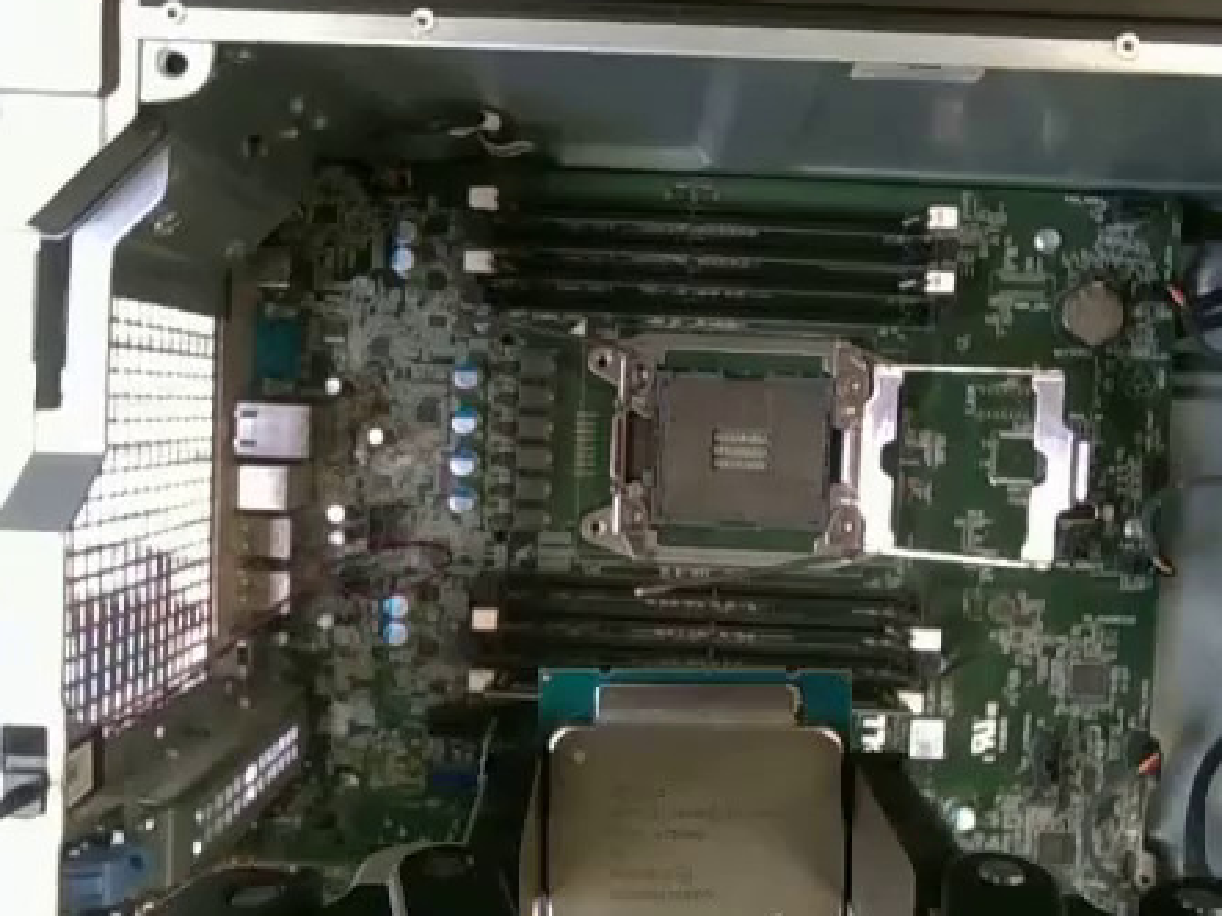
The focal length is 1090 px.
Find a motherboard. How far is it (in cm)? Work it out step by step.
Location: (699, 429)
Endpoints: (242, 520), (1141, 543)
Size in pixels = sqrt((1141 - 242)^2 + (543 - 520)^2) = 899 px
Real size: about 29.8 cm
Depth = focal length * real size / size in pixels = 1090 * 29.8 / 899 = 36.1 cm
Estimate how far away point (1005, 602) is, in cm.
36.8
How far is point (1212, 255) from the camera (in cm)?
37.7
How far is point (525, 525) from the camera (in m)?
0.364
